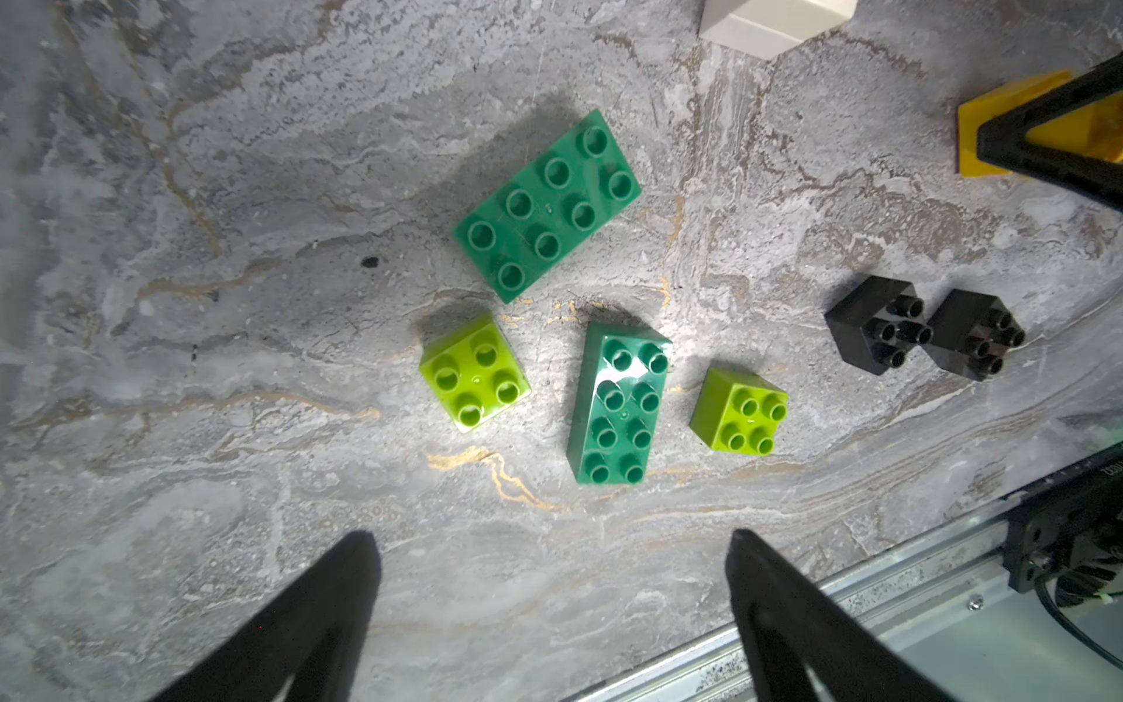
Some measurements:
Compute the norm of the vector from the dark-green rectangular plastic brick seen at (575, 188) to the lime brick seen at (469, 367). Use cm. 6.9 cm
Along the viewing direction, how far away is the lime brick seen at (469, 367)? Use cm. 14.2 cm
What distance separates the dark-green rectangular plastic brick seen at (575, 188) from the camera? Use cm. 13.4 cm
